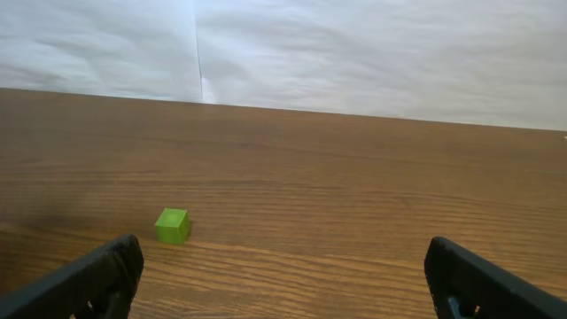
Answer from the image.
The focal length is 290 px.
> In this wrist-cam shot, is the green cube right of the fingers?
No.
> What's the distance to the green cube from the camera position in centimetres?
30.2 cm.
